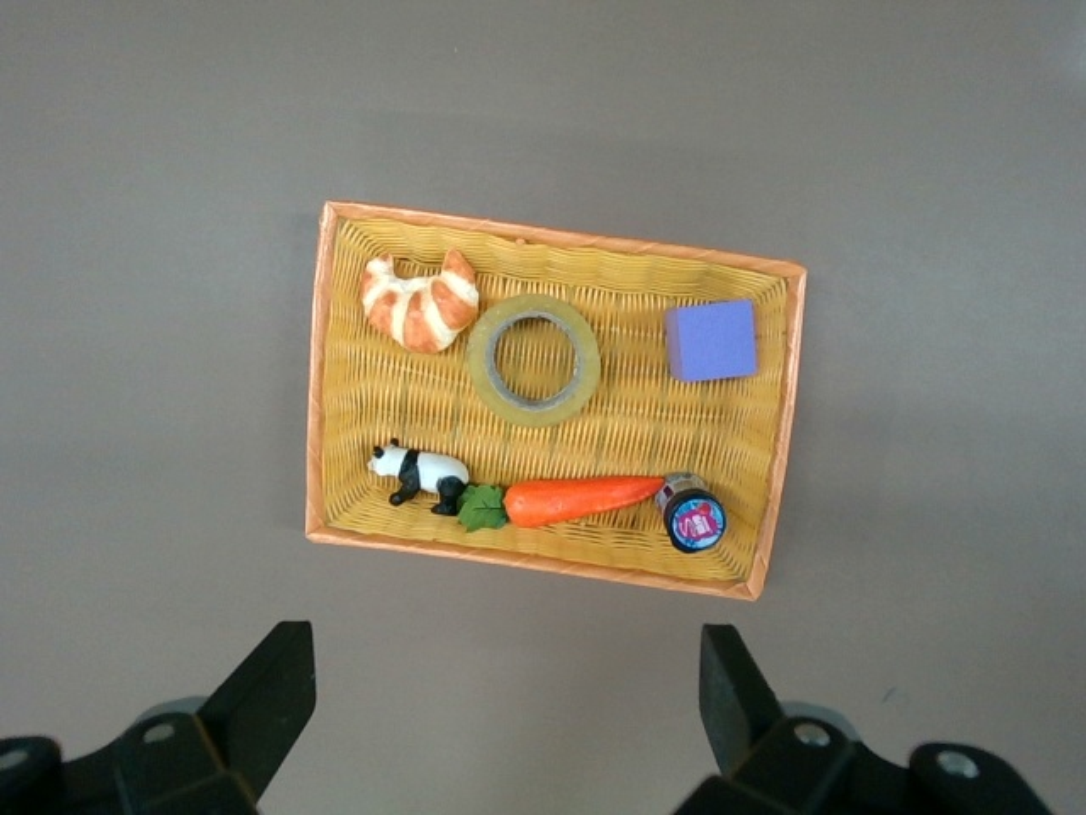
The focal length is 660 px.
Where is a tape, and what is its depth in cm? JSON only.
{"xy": [515, 408], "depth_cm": 56.4}
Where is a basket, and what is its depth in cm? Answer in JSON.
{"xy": [650, 423], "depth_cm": 60.3}
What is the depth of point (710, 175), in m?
0.58
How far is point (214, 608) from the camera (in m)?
0.63
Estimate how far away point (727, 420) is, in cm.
59.4
